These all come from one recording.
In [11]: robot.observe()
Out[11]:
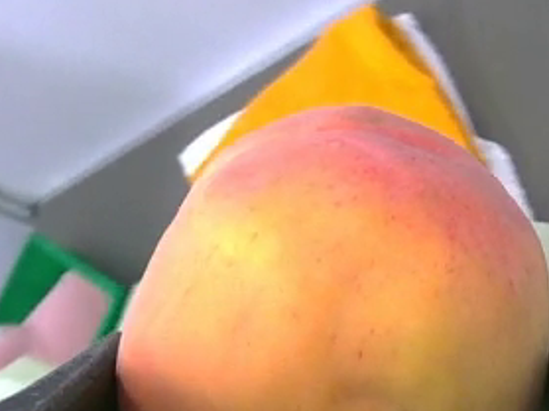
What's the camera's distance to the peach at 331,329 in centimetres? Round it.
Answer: 11
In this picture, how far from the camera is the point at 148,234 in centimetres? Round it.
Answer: 84
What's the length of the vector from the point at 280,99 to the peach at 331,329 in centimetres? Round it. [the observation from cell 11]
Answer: 56
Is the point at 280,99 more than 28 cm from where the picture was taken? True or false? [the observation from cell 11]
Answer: true
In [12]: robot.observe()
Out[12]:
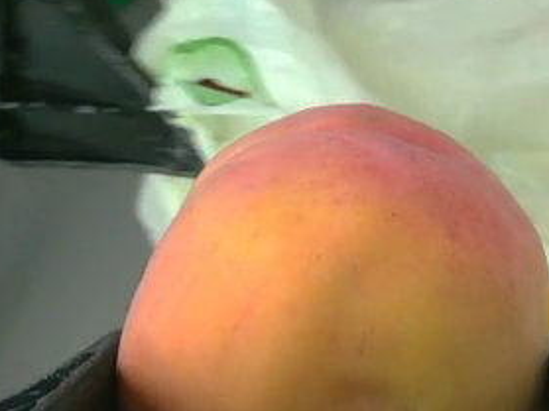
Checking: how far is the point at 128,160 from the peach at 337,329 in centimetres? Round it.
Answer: 20
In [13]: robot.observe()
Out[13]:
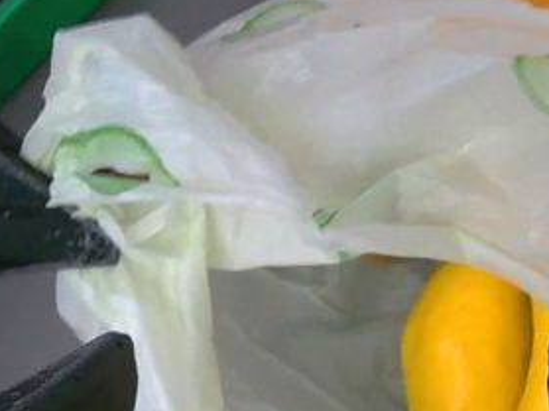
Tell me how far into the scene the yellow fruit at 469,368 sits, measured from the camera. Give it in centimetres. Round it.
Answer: 34
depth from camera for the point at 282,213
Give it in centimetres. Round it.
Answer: 24
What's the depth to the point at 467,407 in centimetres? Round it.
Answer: 34
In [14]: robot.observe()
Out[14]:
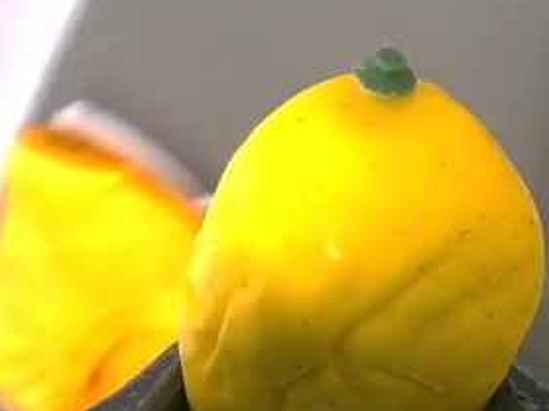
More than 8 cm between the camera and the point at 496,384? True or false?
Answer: true
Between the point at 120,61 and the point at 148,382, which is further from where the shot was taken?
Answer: point at 120,61
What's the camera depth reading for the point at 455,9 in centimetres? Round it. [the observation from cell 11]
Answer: 62
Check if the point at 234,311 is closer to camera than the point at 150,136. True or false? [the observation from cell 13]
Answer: false
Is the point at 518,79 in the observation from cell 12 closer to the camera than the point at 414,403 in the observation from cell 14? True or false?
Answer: false
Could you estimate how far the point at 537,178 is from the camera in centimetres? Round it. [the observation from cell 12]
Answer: 22
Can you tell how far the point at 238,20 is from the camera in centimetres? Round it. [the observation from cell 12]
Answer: 25
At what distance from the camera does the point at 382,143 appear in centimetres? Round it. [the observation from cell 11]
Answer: 13
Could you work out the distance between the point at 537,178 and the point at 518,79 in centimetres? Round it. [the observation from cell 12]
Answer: 3
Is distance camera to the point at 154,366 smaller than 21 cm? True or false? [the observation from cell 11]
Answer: true
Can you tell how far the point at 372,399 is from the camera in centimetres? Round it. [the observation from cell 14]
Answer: 10
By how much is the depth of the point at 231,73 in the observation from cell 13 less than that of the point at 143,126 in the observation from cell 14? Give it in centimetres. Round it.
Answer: 29
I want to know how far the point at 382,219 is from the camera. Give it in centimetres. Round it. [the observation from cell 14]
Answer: 9
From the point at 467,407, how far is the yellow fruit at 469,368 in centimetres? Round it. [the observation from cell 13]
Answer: 2
